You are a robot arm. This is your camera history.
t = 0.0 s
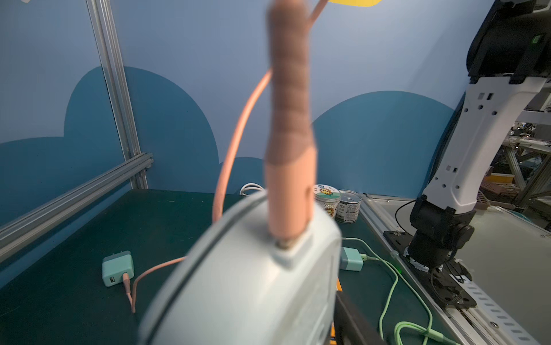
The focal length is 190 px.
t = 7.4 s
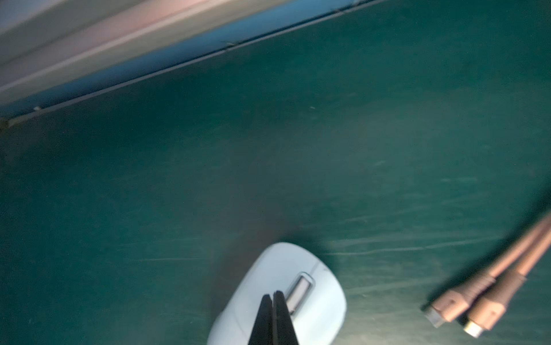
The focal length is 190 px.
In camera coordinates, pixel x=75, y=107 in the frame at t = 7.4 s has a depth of eight inches.
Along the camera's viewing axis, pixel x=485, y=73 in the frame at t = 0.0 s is twelve inches out.
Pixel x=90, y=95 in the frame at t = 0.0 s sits eighteen inches from the camera.
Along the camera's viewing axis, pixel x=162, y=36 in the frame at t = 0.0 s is eighteen inches out.
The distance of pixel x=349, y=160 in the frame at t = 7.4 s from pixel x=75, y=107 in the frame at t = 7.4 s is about eleven inches.
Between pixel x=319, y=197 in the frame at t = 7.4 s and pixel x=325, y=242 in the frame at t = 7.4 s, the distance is one inch.
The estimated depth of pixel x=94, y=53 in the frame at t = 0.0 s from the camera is eighteen inches.
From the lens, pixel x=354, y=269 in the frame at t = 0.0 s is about fifteen inches away.
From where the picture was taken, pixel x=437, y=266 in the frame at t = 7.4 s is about four inches away.
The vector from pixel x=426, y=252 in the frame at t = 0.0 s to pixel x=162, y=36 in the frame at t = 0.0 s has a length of thirty inches.
